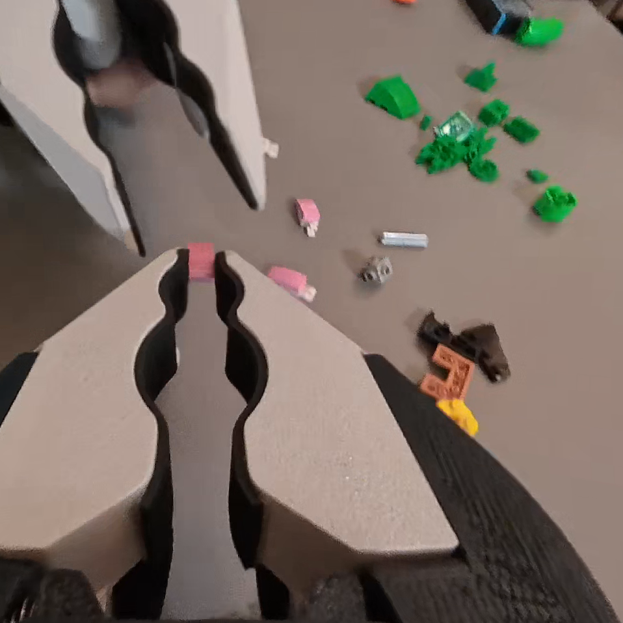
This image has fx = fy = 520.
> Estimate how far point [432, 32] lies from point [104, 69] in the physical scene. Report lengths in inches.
10.3 in.
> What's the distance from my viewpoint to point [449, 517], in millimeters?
74 mm.
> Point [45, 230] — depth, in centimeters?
20.5 cm.
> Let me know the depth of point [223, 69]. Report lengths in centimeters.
15.0 cm.
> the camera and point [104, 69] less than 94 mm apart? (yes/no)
No.
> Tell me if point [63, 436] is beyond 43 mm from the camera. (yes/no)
Yes.
